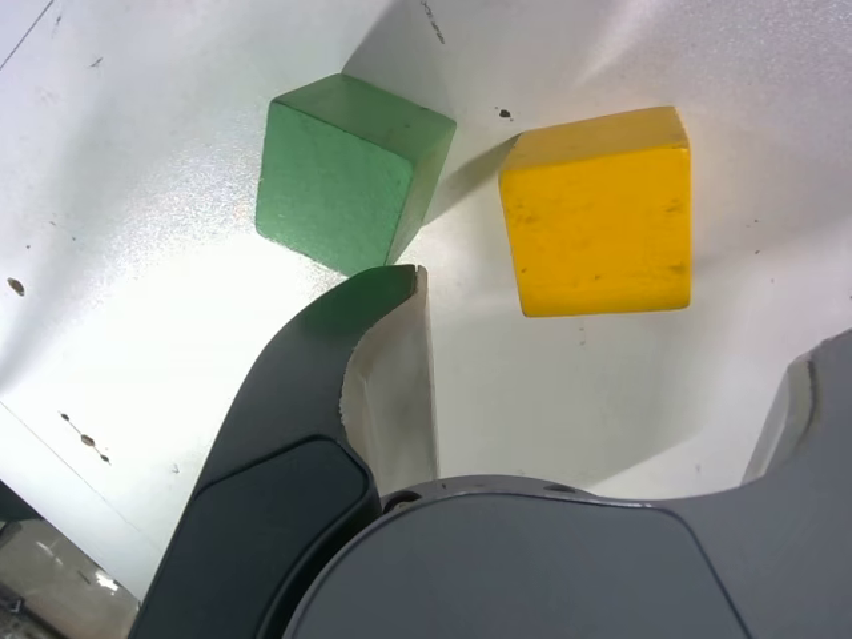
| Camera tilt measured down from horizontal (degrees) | 52 |
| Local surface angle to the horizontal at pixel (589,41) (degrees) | 0 |
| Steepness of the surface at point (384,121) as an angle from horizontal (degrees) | 89 |
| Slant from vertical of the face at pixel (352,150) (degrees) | 86 |
